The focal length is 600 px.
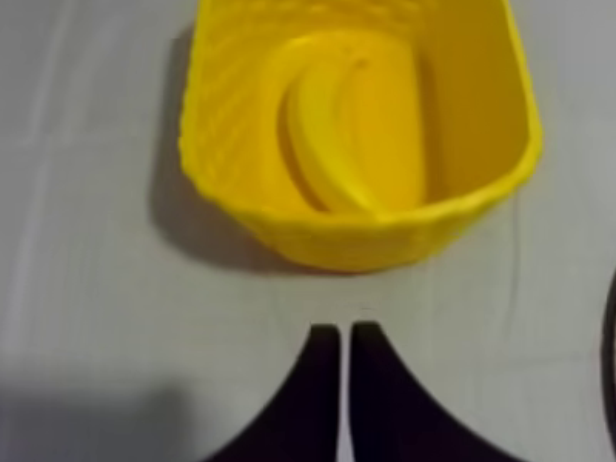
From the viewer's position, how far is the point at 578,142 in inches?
17.36

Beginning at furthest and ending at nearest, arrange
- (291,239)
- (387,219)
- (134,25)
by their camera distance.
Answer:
(134,25) → (291,239) → (387,219)

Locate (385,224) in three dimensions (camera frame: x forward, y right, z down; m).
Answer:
(0.286, 0.037, -0.003)

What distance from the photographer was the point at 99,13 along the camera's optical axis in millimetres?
504

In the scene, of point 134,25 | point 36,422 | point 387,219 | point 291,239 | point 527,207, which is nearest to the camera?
point 387,219

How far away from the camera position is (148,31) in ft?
1.616

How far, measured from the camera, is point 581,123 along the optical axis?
44.8cm

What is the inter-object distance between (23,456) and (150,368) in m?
0.112

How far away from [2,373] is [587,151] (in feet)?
1.559

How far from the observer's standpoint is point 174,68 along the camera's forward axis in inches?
18.69

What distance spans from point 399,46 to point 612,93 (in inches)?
7.62

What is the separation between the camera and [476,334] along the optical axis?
1.246 ft

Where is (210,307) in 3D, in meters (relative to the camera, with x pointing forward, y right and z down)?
(0.394, -0.066, 0.051)

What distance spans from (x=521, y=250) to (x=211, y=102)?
23.4cm

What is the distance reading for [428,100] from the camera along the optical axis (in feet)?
1.425

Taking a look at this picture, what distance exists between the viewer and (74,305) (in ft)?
1.301

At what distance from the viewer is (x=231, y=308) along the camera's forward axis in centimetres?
39.4

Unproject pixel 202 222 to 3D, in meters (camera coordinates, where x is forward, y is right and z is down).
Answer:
(0.420, -0.075, -0.006)

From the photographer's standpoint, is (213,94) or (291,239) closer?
(291,239)

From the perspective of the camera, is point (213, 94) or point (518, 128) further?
point (213, 94)

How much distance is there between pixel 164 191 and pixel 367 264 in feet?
0.542

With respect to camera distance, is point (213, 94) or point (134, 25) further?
point (134, 25)

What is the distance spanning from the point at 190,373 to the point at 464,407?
17.8 centimetres
